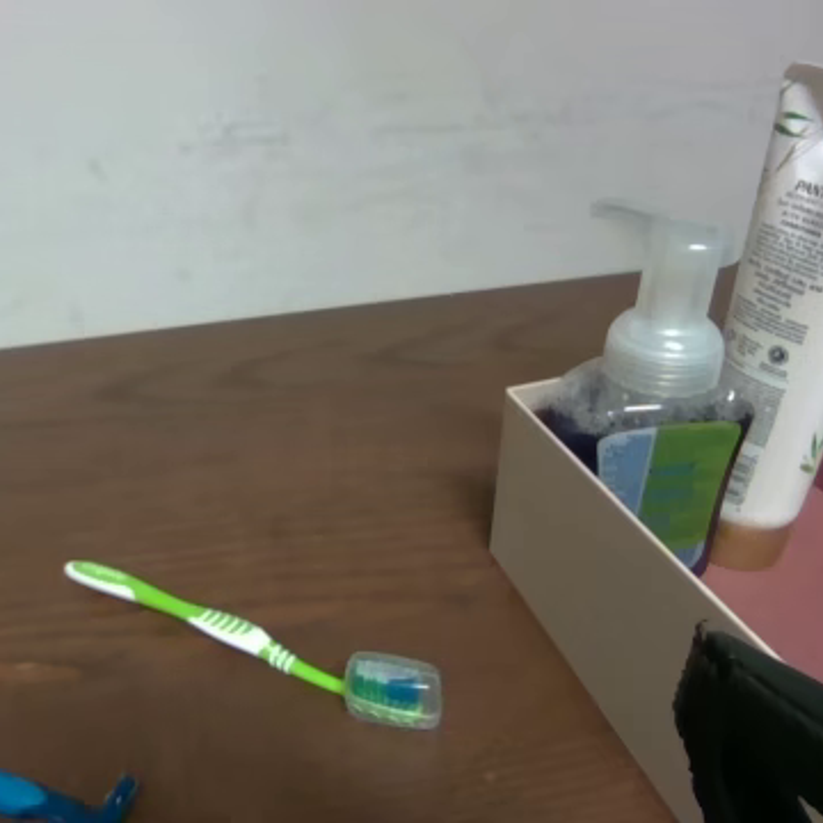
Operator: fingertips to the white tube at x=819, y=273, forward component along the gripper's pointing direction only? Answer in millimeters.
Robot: 197 mm more.
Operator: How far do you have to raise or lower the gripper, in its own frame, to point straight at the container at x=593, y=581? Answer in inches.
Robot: In gripper coordinates, the vertical correction needed to align with the container at x=593, y=581 is 3.9 in down.
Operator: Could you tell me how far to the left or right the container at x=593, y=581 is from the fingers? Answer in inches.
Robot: Looks like 4.1 in to the right.
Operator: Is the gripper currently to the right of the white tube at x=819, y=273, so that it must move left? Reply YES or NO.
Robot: NO
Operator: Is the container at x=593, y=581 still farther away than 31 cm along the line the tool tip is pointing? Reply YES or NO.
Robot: NO
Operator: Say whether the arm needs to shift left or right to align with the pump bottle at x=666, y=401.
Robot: For the pump bottle at x=666, y=401, it's right.
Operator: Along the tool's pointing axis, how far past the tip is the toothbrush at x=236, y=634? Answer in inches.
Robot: The toothbrush at x=236, y=634: 6.6 in.
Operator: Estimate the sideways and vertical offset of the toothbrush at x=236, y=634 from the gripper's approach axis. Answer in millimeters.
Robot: The alignment correction needed for the toothbrush at x=236, y=634 in the gripper's frame is 30 mm to the left and 149 mm down.
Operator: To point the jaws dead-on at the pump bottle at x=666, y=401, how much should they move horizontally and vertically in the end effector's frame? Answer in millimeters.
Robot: It's 133 mm to the right and 44 mm down.
